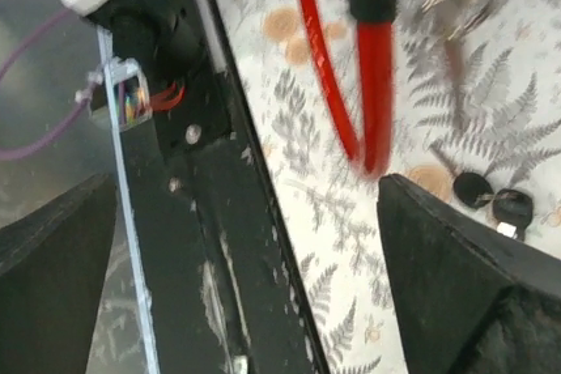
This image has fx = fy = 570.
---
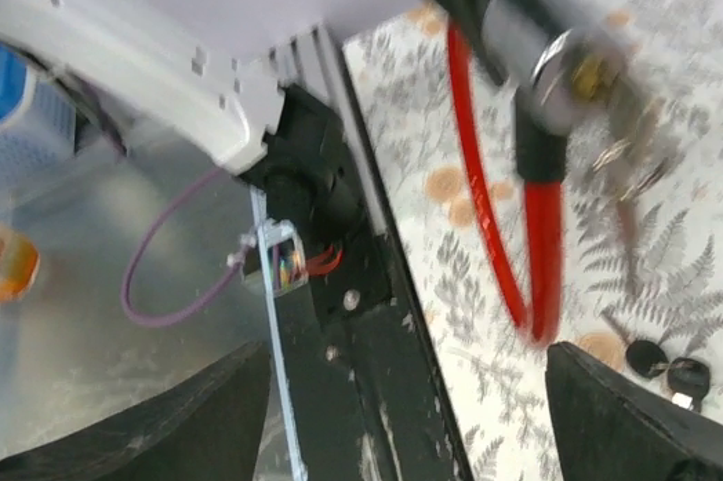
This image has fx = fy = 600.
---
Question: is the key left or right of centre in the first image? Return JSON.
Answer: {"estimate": "right"}

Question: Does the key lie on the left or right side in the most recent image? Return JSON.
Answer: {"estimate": "right"}

